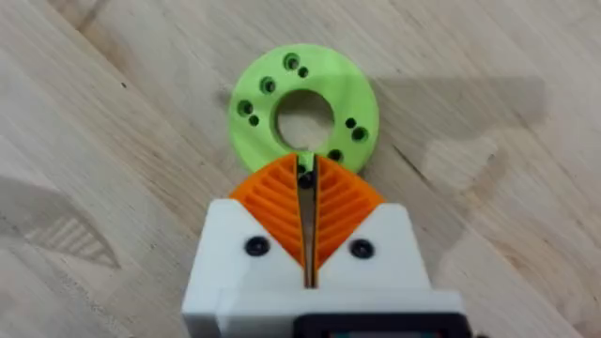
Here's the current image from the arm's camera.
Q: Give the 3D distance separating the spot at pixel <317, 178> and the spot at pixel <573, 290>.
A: 188 mm
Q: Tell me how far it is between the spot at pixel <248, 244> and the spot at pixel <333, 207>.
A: 45 mm
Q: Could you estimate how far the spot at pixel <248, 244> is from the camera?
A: 141 mm
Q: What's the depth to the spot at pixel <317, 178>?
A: 178 mm
